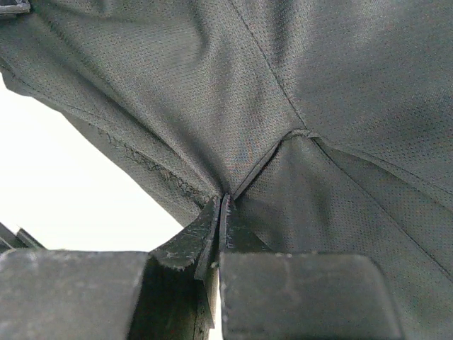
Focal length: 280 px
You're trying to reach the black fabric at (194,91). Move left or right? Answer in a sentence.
The lateral correction needed for the black fabric at (194,91) is to the left.
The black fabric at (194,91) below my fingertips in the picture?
No.
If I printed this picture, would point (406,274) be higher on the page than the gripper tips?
No.
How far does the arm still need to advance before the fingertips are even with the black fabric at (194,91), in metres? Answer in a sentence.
Looking down the gripper's axis, the fingertips are behind the black fabric at (194,91) by 0.033 m.
